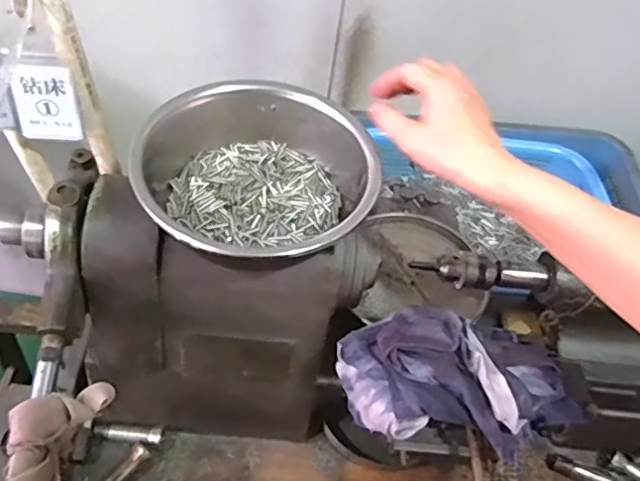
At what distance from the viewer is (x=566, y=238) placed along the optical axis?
39.3 centimetres

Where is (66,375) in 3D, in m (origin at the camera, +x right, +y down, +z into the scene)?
(-0.275, 0.145, 0.631)

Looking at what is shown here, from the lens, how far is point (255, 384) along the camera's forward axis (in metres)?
0.574

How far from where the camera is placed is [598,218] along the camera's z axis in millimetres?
382

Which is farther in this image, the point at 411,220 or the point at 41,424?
the point at 411,220

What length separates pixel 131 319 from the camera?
51.2 centimetres

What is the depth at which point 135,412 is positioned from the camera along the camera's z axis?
640 mm

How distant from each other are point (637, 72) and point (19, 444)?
35.41 inches

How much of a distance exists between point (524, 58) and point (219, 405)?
25.26 inches

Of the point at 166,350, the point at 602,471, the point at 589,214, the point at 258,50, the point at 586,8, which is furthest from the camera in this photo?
the point at 258,50

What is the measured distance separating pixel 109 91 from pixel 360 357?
80.1 centimetres

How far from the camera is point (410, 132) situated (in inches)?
16.85

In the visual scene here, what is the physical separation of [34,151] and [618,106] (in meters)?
0.832

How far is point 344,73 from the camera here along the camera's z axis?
0.898 metres

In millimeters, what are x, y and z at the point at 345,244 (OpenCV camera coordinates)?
(19, 3, 484)

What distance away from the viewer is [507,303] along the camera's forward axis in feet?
2.152

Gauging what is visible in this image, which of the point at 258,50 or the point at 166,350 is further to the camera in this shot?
the point at 258,50

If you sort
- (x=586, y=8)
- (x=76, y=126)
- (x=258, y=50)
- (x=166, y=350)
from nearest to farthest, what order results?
(x=166, y=350), (x=76, y=126), (x=586, y=8), (x=258, y=50)

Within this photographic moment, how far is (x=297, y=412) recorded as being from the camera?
61.8cm

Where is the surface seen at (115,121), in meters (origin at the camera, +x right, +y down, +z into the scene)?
(-0.394, -0.228, 1.111)

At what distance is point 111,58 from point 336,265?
0.725 m

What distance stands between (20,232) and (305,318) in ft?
0.847

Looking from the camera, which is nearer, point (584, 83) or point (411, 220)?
point (411, 220)
